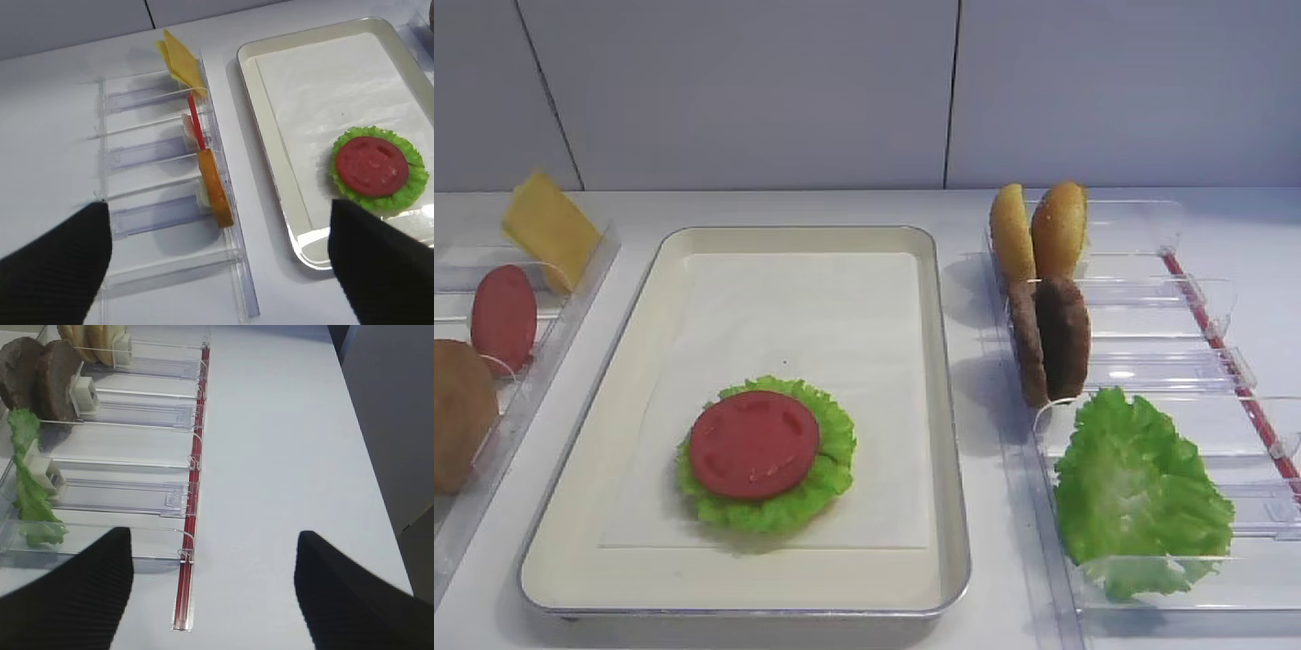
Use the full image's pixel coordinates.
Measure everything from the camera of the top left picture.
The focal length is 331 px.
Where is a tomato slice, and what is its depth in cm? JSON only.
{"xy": [371, 165], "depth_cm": 41.4}
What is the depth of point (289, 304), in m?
0.374
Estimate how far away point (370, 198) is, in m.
0.401
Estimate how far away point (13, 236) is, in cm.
44.6
